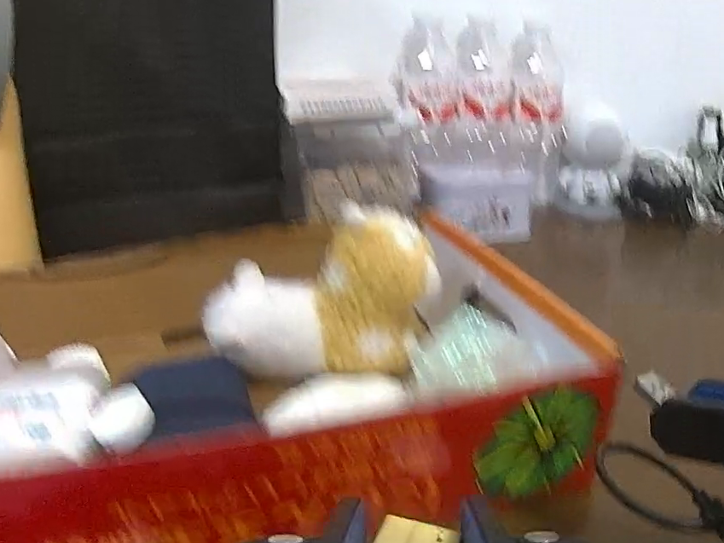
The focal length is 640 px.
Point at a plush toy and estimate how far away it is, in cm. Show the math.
Location: (350, 321)
Edge pixels: (210, 295), (440, 286)
Size in pixels = √((440 − 210)² + (295 − 286)²) = 230 px
Actual size ≈ 12.8 cm
Depth = focal length × actual size / size in pixels = 640 × 12.8 / 230 = 35.6 cm
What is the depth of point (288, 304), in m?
0.342
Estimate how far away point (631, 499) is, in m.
0.285
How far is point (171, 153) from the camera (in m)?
0.522
